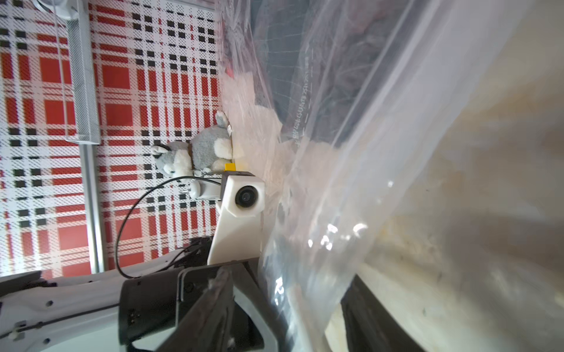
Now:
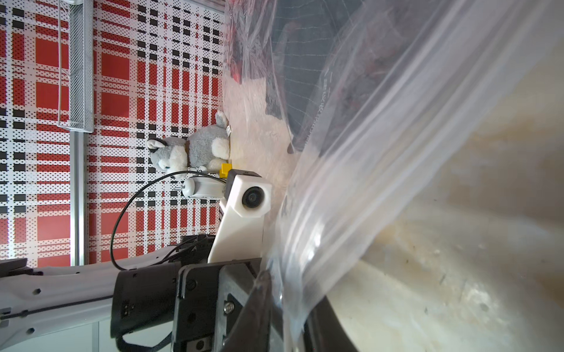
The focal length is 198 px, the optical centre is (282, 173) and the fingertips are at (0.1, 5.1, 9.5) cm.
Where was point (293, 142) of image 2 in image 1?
[282, 131]
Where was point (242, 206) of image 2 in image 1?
[236, 206]
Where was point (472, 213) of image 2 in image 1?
[468, 202]
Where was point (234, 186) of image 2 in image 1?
[227, 187]
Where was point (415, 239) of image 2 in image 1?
[408, 234]
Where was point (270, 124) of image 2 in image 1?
[262, 116]
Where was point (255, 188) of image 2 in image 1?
[247, 187]
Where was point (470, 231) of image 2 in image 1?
[467, 223]
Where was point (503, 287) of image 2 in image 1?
[506, 285]
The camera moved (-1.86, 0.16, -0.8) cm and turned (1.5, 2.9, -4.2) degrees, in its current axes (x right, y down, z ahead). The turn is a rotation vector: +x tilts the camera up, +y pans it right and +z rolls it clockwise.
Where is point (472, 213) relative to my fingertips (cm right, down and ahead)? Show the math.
In image 1: (468, 202)
Lens distortion: small
Without the rotation = (468, 202) rotated by (-1.5, -2.9, 4.2) degrees = (448, 219)
Shift in x = 448 - 472 = -24 px
Pixels from centre = 448 - 282 = 166 px
Depth = (focal length * move right - pixels from centre * move ahead) / shift = (198 * (-1.86) - 166 * (-0.8)) / (-24) = (-368.28 - (-132.8)) / (-24) = -235.48 / (-24) = 9.8 cm
Right of the camera = (x - centre x) * depth / focal length = (472 - 282) * 9.8 / 198 = 9.4 cm
Down from the camera = (y - centre y) * depth / focal length = (213 - 173) * 9.8 / 198 = 2.0 cm
From the fingertips = (right, down, depth) - fingertips = (9.4, 2.0, 9.8) - (0.1, 5.1, 9.5) = (9.3, -3.1, 0.3) cm
Would the fingertips close on that exact spot? no
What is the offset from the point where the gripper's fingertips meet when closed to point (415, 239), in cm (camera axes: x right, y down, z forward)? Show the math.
In image 1: (408, 234)
Lens distortion: small
Without the rotation = (408, 234) rotated by (-1.5, -2.9, 4.2) degrees = (391, 246)
Shift in x = 391 - 415 = -24 px
Pixels from centre = 391 - 282 = 109 px
Depth = (focal length * move right - pixels from centre * move ahead) / shift = (198 * (-1.86) - 109 * (-0.8)) / (-24) = (-368.28 - (-87.2)) / (-24) = -281.08 / (-24) = 11.7 cm
Right of the camera: about 7.8 cm
Down from the camera: about 3.6 cm
From the fingertips = (right, down, depth) - fingertips = (7.8, 3.6, 11.7) - (0.1, 5.1, 9.5) = (7.7, -1.5, 2.2) cm
Would the fingertips close on that exact spot? no
